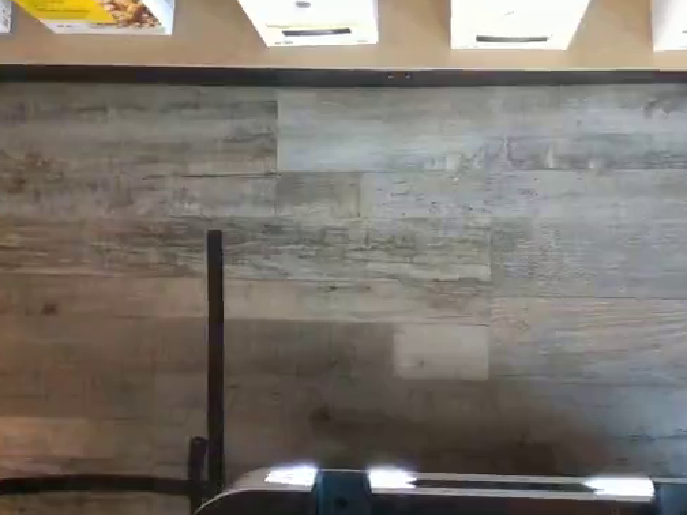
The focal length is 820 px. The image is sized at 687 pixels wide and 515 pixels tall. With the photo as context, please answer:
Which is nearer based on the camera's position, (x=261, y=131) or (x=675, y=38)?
(x=675, y=38)

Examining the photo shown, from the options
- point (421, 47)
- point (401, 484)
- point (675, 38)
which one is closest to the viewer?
point (401, 484)

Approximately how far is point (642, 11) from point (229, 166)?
478mm

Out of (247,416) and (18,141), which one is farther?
(18,141)

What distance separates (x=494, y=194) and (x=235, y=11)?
0.346 metres

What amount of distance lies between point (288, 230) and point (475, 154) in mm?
230

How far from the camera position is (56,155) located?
99.5 cm

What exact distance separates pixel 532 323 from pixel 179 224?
0.422m

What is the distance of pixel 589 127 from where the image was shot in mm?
920

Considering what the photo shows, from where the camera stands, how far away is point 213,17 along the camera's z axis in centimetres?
90.7

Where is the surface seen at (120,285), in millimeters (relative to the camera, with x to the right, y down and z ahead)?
(-261, 33, 971)

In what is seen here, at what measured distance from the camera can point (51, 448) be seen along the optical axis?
0.967 metres

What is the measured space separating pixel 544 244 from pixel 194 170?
41.2 centimetres

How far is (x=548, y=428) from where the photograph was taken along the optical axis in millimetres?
896

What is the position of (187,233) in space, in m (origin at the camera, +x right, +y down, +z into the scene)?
(-0.182, -0.028, 0.966)

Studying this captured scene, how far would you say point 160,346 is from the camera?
0.959m

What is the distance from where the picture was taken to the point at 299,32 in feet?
2.788

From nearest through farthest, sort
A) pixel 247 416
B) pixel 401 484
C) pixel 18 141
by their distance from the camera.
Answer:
1. pixel 401 484
2. pixel 247 416
3. pixel 18 141

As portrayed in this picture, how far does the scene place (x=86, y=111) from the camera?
995 mm

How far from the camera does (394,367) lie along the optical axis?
923 mm

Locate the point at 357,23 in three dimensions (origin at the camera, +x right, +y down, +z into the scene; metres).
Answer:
(0.015, -0.232, 0.830)

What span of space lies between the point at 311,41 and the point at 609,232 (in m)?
0.385

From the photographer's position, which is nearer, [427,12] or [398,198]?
[427,12]
